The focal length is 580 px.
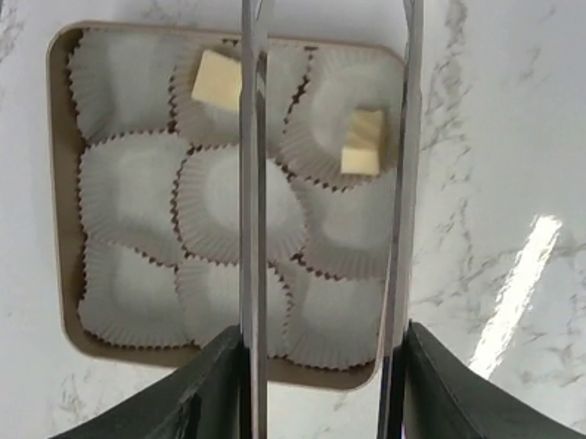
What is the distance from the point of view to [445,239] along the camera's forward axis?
1.130 feet

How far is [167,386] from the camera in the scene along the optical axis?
10.0cm

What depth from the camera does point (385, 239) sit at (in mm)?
337

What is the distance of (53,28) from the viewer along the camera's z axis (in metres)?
0.357

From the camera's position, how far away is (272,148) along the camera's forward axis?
1.055 feet

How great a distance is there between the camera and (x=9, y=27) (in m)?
0.361

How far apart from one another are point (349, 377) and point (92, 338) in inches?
6.20

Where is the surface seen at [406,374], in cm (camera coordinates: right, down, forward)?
(2.7, 3.6, 13.2)

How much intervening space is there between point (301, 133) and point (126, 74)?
99mm

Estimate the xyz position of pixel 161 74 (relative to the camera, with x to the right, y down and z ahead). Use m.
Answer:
(-0.070, -0.077, 0.321)

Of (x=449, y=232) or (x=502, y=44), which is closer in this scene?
(x=502, y=44)

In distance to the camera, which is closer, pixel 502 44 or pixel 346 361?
pixel 502 44

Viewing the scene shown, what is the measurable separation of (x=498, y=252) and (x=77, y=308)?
10.06 inches

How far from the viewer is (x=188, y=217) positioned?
0.338 meters

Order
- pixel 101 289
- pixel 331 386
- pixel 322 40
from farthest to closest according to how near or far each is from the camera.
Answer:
pixel 101 289 → pixel 331 386 → pixel 322 40

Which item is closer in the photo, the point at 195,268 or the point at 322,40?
the point at 322,40

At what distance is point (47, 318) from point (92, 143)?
0.457 ft

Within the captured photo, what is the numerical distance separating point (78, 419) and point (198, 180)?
215 mm

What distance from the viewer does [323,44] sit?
0.306 metres

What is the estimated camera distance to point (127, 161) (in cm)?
33.7

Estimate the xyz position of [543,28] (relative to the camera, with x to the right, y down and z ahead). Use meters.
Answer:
(0.135, -0.103, 0.310)

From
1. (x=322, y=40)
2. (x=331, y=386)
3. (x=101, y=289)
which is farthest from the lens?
(x=101, y=289)

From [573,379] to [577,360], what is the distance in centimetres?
1.4
